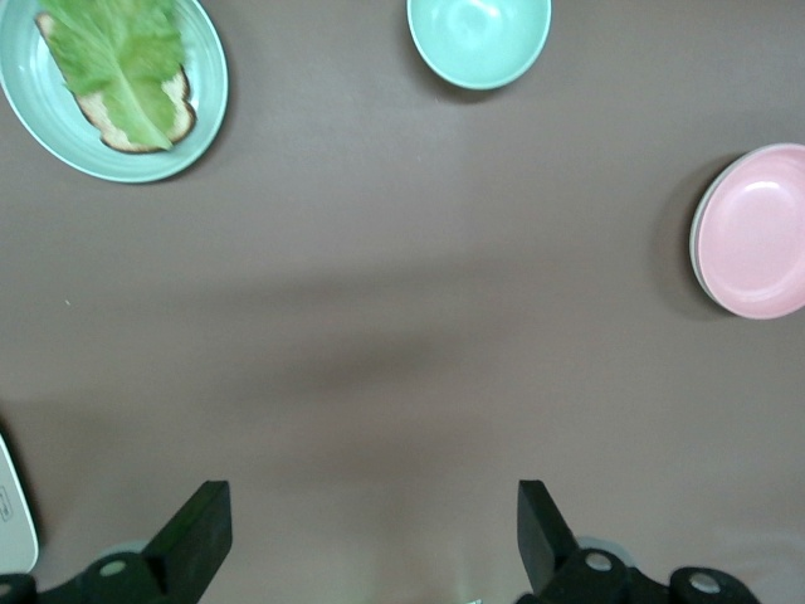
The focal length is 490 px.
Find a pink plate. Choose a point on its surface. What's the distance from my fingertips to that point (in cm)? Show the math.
Where the fingertips would meet: pixel (375, 491), depth ~ 16.4 cm
Pink plate: pixel (747, 235), depth ~ 57.3 cm
Forward = object depth - fingertip depth = 57.3 - 16.4 = 40.9 cm
Right of the fingertips ~ 41.5 cm
Down from the fingertips ~ -14.7 cm
Total distance = sqrt(forward**2 + right**2 + down**2) = sqrt(40.9**2 + 41.5**2 + (-14.7)**2) = 60.1 cm
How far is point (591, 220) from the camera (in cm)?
55.7
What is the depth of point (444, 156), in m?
0.522
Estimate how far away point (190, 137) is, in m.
0.484
